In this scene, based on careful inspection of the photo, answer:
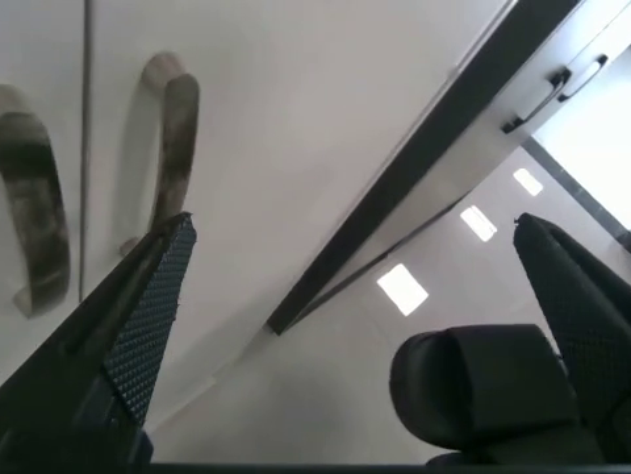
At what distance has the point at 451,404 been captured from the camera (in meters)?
0.311

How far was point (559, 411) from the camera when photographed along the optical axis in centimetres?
29.6

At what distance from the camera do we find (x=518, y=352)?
316mm

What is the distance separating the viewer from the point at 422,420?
310 millimetres

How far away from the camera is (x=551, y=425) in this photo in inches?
11.73

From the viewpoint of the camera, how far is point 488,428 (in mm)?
293

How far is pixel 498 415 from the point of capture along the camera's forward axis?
295mm

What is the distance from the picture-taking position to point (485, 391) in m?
0.302
